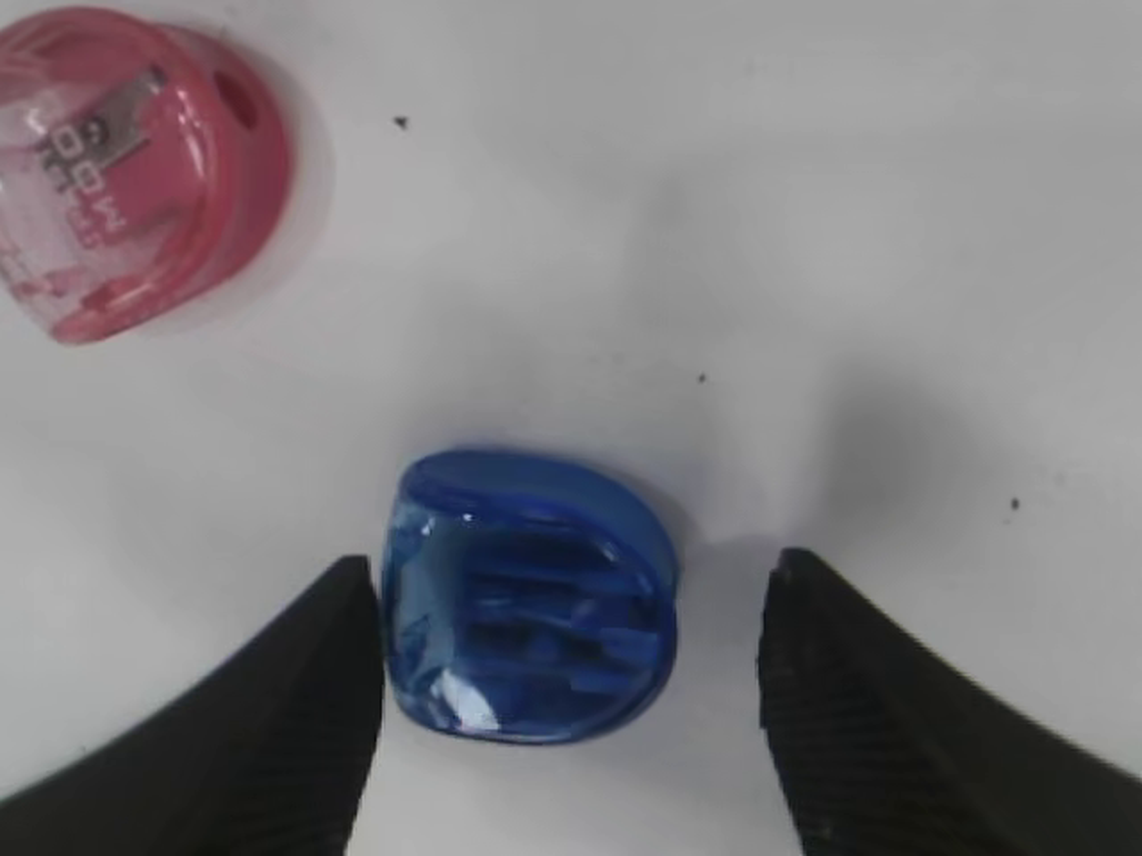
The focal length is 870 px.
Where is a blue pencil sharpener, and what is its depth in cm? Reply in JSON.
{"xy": [530, 598], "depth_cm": 11.4}
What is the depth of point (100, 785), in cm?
6.9
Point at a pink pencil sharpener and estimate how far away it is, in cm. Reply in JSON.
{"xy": [134, 170], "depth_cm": 10.6}
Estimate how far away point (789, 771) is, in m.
0.11
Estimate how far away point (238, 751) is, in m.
0.07
